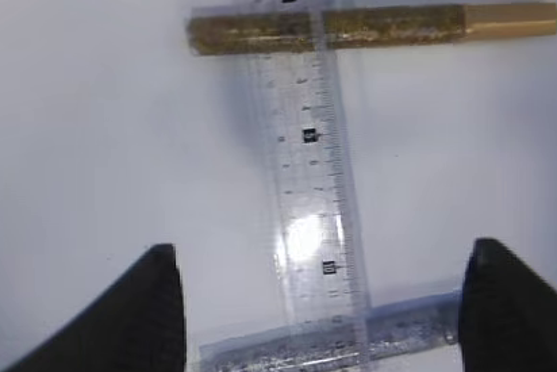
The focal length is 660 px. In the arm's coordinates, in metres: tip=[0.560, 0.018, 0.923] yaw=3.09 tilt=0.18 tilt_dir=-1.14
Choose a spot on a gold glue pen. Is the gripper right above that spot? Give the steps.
Gold glue pen: at (371, 25)
Going straight down, the gripper lands at: (341, 94)
Gap right in the image ≈ 0.010 m
Gap up in the image ≈ 0.028 m
Image right, in the arm's axes = (cos(yaw), sin(yaw)) = (cos(3.09), sin(3.09)) = (-0.999, 0.052)
Image up, in the arm's axes = (-sin(yaw), cos(yaw)) = (-0.052, -0.999)
Move = gap right × image right + gap up × image up = 0.010 × (-0.999, 0.052) + 0.028 × (-0.052, -0.999) = (-0.011, -0.027) m
Target = tip + move = (0.560, 0.018) + (-0.011, -0.027) = (0.549, -0.009) m
Distance to move = √((-0.011)² + (-0.027)²) = 0.029 m
Lined up (within 0.02 m)? 0.029 ≥ 0.02, so no
